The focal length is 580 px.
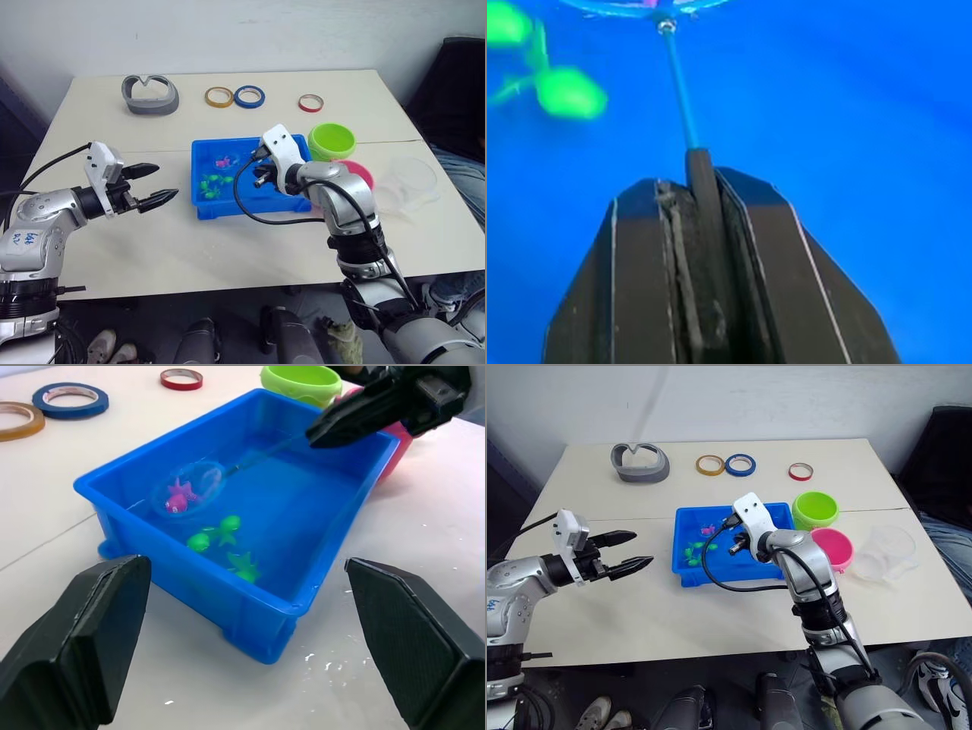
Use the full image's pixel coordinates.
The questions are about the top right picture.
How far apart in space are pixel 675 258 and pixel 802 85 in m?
0.162

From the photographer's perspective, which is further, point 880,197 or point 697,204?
point 880,197

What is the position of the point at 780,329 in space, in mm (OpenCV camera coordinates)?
(5, 15, 62)

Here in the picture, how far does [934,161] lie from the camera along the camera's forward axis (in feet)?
0.730

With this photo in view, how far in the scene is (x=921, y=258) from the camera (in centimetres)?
20.9

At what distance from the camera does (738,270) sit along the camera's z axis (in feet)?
0.234

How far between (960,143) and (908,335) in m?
0.076

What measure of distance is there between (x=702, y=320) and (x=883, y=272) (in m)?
0.152

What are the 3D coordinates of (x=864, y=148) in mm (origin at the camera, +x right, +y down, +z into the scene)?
(49, -12, 220)

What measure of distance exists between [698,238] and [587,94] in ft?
0.427

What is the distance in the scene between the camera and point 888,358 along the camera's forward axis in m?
0.062

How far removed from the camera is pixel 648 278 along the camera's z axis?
0.212 feet

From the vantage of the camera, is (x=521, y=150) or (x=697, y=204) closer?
(x=697, y=204)

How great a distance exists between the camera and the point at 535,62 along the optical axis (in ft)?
0.674

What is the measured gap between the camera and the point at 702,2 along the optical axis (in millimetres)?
205

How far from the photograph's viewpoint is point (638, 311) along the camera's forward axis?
6.1 cm

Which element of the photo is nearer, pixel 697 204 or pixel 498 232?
pixel 697 204

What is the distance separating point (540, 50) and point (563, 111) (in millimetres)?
31

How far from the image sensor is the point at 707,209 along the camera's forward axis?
0.081 m

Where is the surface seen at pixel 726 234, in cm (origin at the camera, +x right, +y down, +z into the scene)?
(-0.1, 0.7, 7.8)
